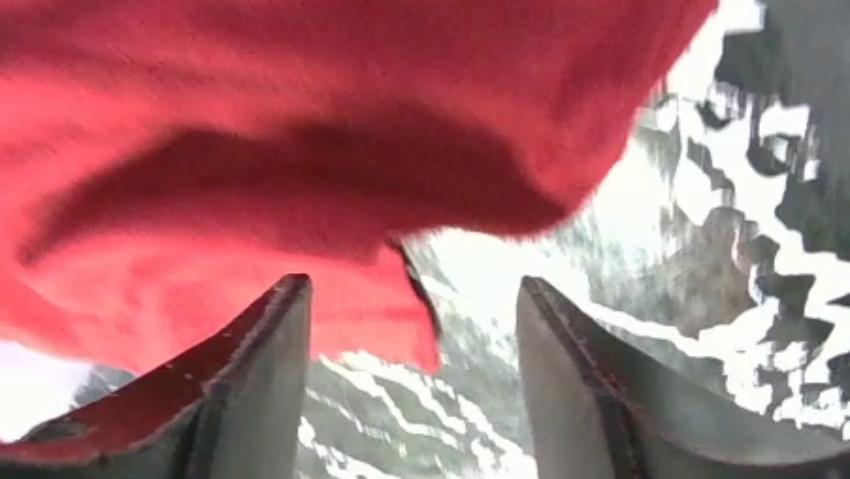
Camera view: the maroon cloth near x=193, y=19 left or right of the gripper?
left
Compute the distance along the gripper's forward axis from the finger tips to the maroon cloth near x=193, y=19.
0.9 inches
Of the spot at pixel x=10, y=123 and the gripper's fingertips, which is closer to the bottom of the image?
the gripper's fingertips
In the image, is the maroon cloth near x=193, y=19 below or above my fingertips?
above
